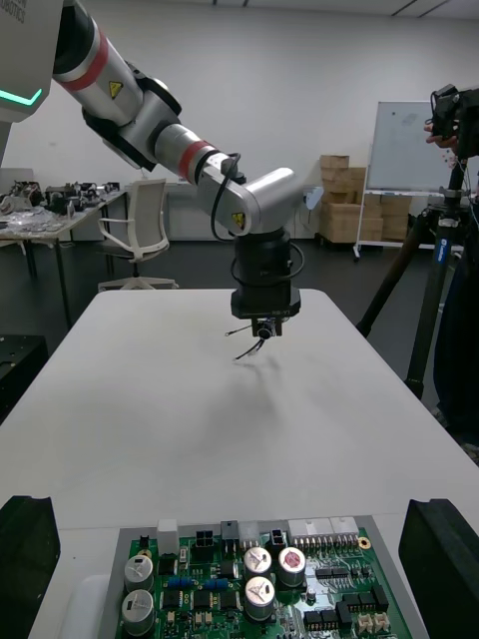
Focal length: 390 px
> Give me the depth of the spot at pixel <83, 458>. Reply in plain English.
The spot at pixel <83, 458> lies at roughly 55.8cm from the camera.
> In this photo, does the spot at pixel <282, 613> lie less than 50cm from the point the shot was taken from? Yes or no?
yes
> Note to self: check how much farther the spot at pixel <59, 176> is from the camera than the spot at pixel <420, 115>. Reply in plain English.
How much farther the spot at pixel <59, 176> is than the spot at pixel <420, 115> from the camera: 97.8cm.
